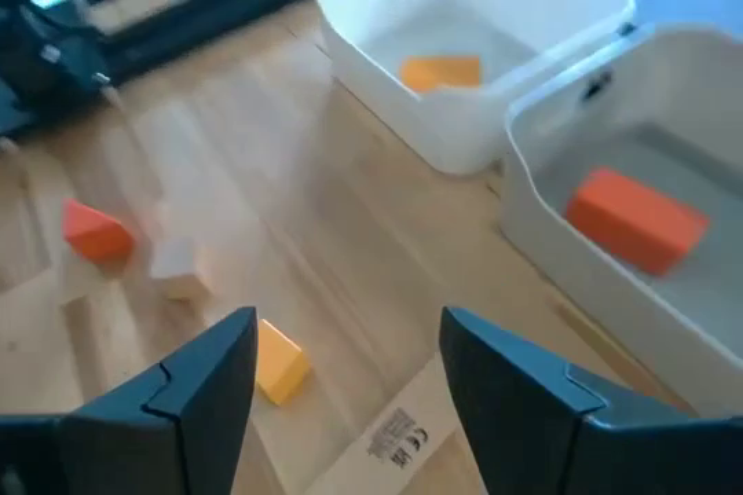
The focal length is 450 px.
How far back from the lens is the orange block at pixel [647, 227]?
approx. 24.2cm
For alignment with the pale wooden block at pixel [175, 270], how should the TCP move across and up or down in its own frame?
9.6cm to the left; 5.5cm down
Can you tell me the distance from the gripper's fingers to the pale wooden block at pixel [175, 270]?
approx. 19.5cm
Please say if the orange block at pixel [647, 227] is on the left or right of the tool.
right
